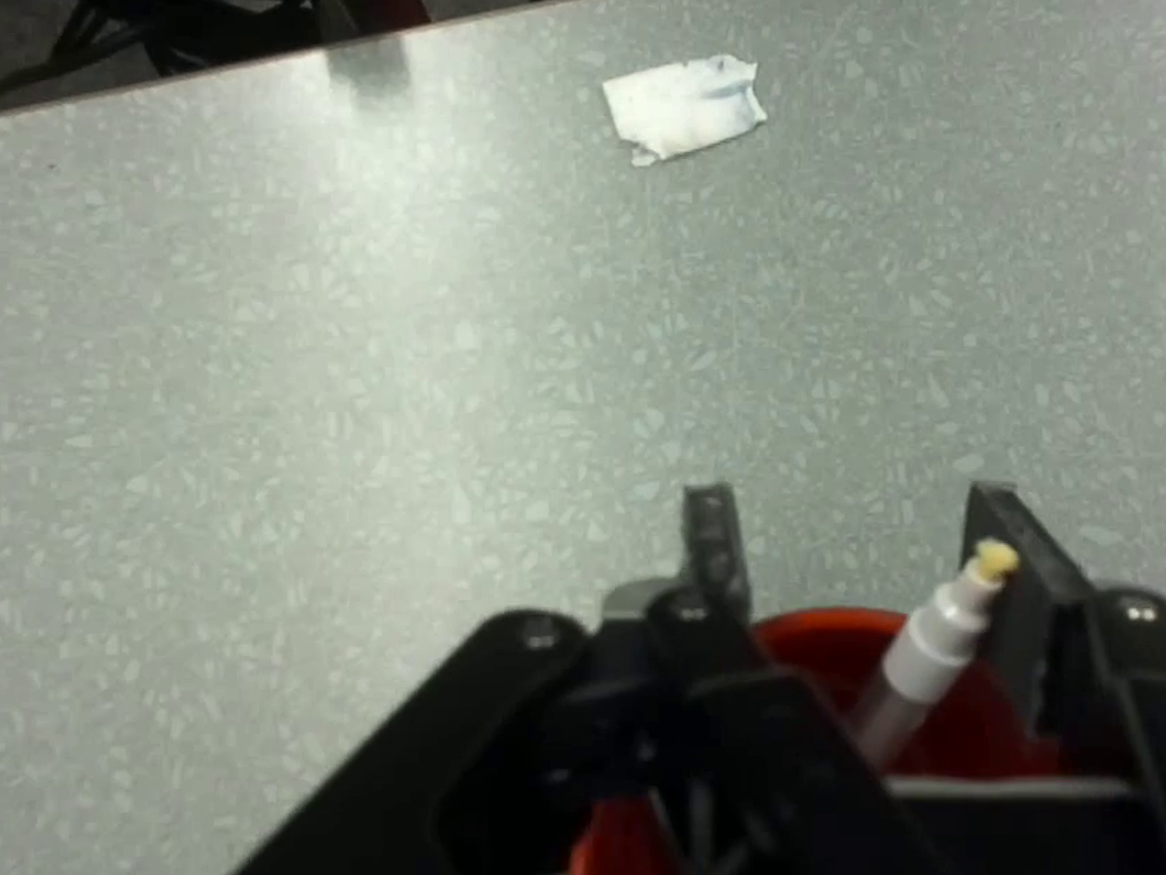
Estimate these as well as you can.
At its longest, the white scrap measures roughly 3.9 cm.
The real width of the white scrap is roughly 2.5 cm.
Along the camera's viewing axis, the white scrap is 27.0 cm out.
